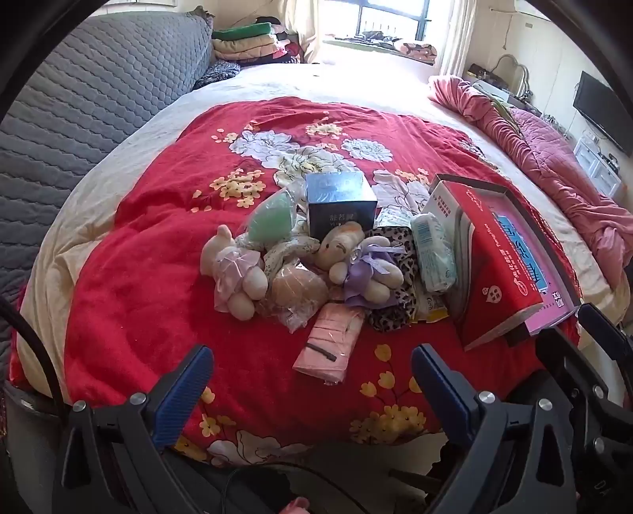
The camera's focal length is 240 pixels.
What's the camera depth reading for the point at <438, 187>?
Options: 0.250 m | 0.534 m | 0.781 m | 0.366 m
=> 0.250 m
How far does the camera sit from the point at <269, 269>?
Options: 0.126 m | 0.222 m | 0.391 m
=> 0.222 m
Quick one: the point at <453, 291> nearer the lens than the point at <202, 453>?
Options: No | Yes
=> No
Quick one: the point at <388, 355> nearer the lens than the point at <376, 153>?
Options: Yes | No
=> Yes
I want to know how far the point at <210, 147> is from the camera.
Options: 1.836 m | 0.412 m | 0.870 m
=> 0.412 m
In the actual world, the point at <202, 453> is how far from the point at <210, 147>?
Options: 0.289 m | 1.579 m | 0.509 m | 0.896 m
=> 0.509 m
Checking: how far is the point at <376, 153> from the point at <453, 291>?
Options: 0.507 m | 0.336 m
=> 0.336 m
